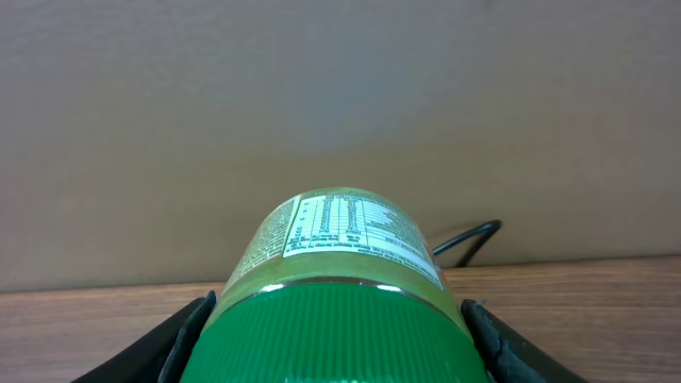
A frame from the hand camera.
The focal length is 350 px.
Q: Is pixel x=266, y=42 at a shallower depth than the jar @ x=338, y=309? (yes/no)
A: No
